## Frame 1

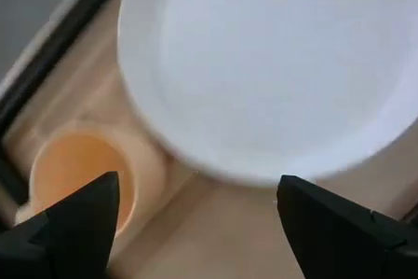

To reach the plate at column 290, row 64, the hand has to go right.
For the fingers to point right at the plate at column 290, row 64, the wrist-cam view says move up.
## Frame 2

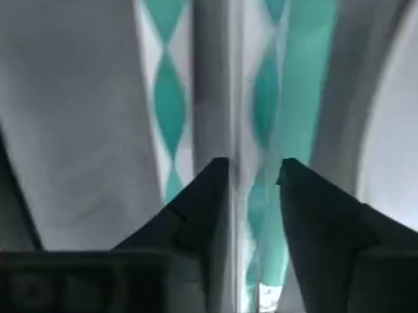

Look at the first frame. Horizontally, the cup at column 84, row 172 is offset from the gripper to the left.
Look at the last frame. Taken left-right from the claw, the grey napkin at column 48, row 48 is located 6.0 centimeters to the left.
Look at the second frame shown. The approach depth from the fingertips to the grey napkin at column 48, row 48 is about 0.6 centimeters.
